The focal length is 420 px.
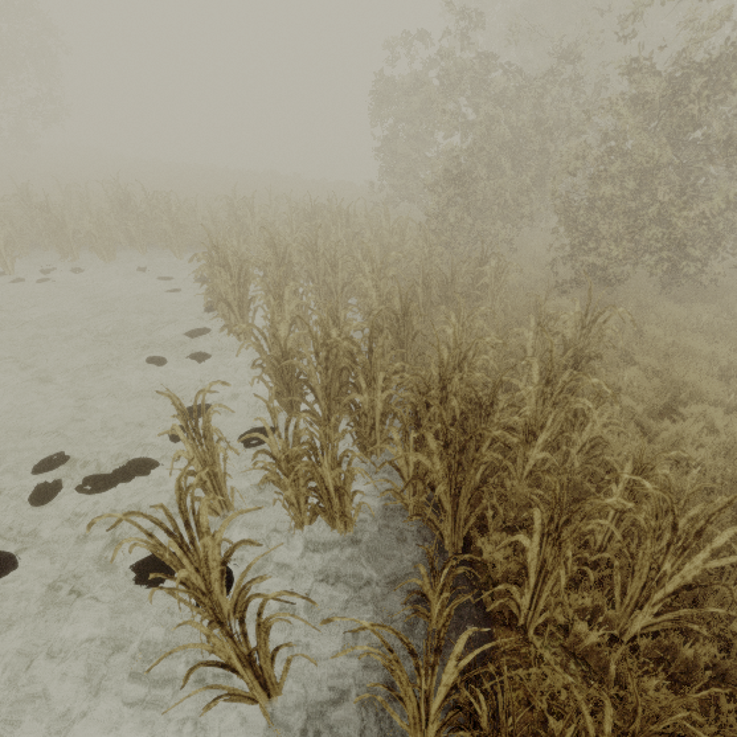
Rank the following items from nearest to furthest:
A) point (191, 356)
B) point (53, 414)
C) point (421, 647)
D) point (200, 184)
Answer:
point (421, 647) → point (53, 414) → point (191, 356) → point (200, 184)

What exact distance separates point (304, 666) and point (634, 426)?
5.24m

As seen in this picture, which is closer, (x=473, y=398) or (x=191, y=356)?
(x=473, y=398)

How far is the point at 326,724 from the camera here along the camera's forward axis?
3.24 m

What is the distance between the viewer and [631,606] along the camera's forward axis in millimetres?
3481

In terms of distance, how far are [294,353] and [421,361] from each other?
264 centimetres

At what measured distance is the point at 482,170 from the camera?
1164 cm

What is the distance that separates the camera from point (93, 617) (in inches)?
163

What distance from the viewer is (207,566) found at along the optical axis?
3584 mm

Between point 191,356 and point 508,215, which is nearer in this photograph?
point 191,356

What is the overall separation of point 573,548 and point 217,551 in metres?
3.40

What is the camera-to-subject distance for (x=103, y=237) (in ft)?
41.9

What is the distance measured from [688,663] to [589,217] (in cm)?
871

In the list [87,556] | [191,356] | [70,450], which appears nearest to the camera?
[87,556]

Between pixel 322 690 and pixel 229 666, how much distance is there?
101 cm

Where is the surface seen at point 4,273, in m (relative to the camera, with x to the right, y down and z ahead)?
(-9.99, -2.58, 11.92)

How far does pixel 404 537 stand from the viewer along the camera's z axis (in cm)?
470

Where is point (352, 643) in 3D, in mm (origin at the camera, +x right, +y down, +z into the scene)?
(-144, 2517, 3750)

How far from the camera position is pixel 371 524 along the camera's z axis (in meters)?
4.88

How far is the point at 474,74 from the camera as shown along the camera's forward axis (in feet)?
39.9

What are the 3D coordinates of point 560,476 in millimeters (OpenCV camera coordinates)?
(2205, 1255, 4777)

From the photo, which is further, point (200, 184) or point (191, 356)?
point (200, 184)
